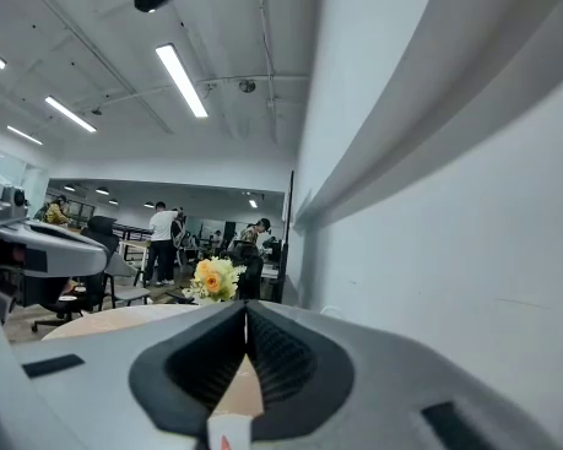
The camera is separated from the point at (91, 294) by 1.1 metres.
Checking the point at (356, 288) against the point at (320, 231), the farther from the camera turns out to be the point at (320, 231).
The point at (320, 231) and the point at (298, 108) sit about 1.8 metres from each other.
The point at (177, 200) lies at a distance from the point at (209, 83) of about 3.8 metres.
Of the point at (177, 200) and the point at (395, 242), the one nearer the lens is the point at (395, 242).
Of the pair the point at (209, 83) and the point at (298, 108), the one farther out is the point at (298, 108).
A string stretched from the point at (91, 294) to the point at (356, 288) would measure 2.0 metres.
